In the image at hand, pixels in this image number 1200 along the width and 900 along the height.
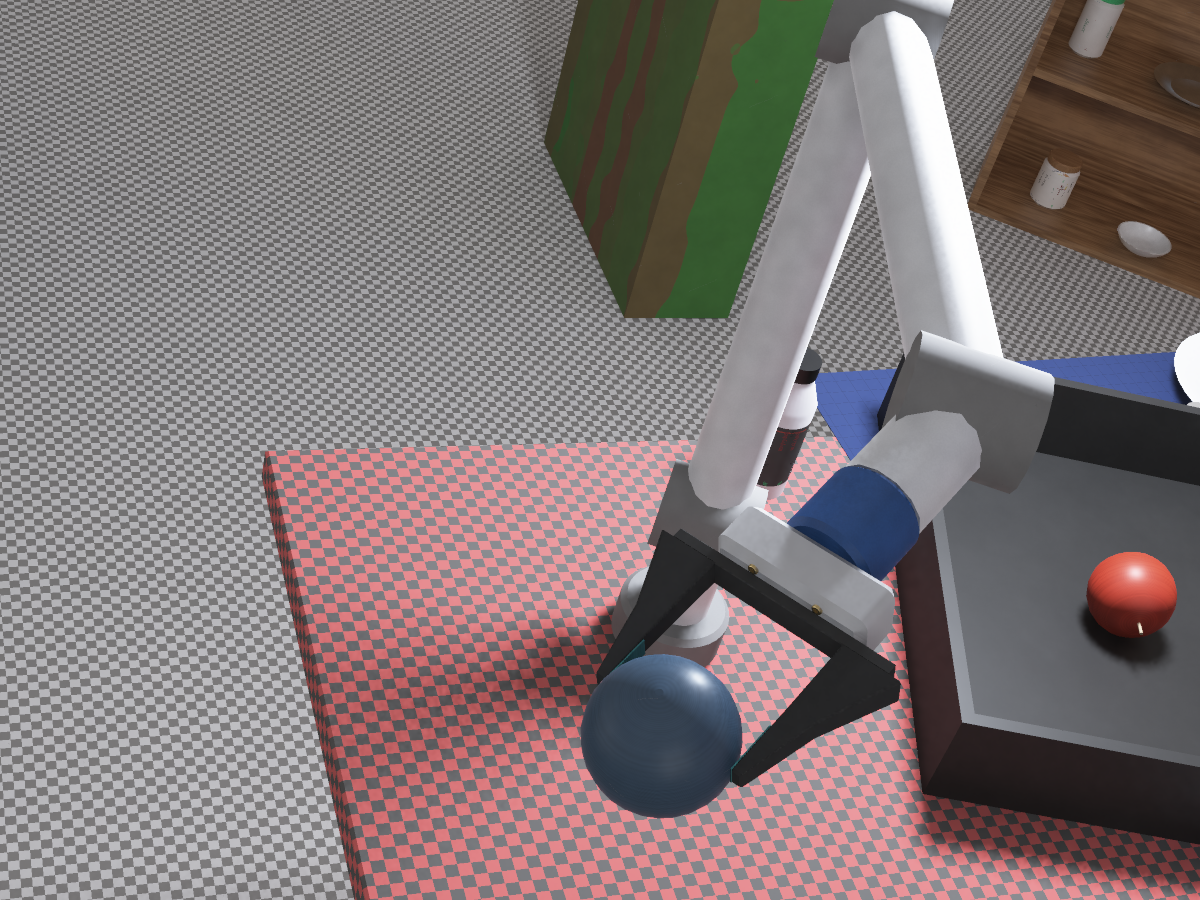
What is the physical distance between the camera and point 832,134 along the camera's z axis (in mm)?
1050

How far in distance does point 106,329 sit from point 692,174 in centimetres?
87.4

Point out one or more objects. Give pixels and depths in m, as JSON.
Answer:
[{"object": "ball", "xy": [661, 736], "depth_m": 0.710}]

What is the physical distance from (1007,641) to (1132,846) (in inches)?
7.16

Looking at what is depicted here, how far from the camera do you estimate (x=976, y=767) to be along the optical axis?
3.894ft

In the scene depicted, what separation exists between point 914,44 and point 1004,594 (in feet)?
1.710

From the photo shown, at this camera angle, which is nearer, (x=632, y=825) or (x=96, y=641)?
(x=632, y=825)

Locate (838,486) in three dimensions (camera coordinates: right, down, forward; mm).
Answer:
(105, 16, 795)

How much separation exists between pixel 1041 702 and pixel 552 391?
1.443 m

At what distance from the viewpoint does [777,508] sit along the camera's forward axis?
1.393 metres

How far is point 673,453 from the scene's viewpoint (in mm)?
1413

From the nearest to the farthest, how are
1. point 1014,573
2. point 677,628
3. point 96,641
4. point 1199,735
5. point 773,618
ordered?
point 773,618 → point 677,628 → point 1199,735 → point 1014,573 → point 96,641

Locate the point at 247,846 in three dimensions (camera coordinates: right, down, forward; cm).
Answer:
(-38.2, 43.0, 195.6)

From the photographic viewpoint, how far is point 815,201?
1.066 metres

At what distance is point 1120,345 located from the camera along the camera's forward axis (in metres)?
3.105

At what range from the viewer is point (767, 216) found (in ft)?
10.353

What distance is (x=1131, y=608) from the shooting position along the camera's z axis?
4.350ft
